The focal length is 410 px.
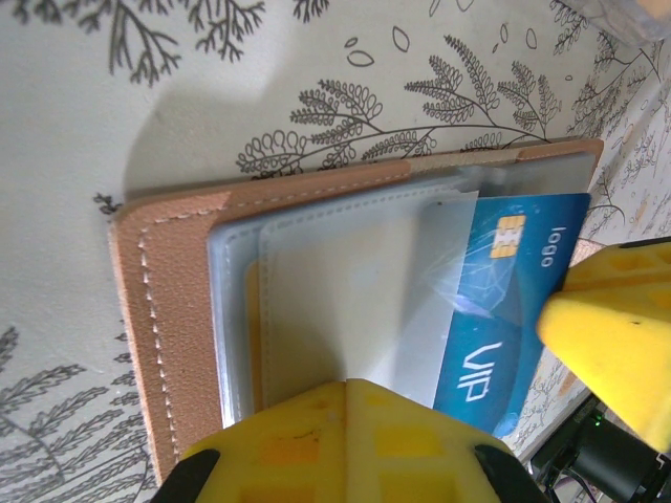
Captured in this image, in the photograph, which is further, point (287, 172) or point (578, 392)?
point (578, 392)

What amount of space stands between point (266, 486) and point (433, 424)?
2.9cm

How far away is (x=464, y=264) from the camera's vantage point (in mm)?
101

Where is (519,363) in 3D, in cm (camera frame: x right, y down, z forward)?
(5.6, 3.5, 12.7)

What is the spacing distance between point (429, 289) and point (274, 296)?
44 millimetres

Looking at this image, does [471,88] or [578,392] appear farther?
[578,392]

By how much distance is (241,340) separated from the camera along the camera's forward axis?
2.82 inches

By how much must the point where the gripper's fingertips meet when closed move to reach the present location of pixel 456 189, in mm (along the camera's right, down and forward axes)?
(26, -49, 3)

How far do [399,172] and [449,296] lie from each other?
0.121ft

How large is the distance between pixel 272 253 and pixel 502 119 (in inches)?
3.01

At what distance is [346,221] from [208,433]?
0.05 meters

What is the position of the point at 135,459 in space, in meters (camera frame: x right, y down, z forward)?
(-0.038, 0.039, 0.076)

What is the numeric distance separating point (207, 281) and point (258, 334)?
15 millimetres

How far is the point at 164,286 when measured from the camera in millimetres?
61

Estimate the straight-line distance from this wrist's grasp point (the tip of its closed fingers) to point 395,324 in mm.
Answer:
21

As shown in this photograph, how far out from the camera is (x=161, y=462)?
76 mm

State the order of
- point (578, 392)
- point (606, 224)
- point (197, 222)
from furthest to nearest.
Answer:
point (578, 392), point (606, 224), point (197, 222)

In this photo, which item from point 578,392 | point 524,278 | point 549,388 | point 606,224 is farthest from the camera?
point 578,392

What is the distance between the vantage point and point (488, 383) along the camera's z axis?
124 mm

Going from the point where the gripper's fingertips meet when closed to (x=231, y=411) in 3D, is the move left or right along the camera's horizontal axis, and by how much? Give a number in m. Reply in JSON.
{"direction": "left", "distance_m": 0.022}

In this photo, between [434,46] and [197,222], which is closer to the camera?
[197,222]

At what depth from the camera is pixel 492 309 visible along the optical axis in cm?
11.1

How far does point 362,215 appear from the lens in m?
0.08

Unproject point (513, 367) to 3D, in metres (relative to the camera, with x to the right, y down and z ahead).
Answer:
(0.054, 0.036, 0.126)

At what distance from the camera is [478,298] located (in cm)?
10.7

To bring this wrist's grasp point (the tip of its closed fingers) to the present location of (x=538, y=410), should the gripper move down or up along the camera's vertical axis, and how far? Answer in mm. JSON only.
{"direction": "down", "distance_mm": 78}

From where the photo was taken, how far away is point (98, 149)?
52 mm
